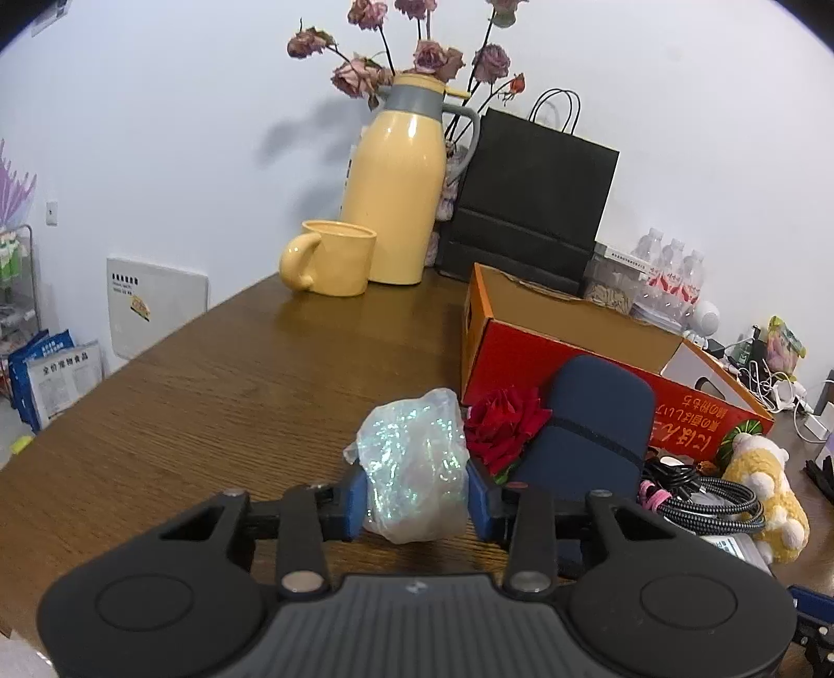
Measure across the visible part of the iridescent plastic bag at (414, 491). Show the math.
Real size: about 5.7 cm
Endpoints: (396, 401), (424, 541)
Size in the image = sqrt((424 - 396)^2 + (541 - 401)^2) = 143 px
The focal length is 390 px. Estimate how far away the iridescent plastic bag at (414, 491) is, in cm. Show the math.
Depth = focal length * real size / size in the image = 390 * 5.7 / 143 = 15.5 cm
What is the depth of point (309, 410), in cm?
24.7
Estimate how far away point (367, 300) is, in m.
0.455
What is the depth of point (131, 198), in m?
0.763
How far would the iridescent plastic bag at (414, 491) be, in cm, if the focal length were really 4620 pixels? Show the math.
Depth = focal length * real size / size in the image = 4620 * 5.7 / 143 = 184.2 cm
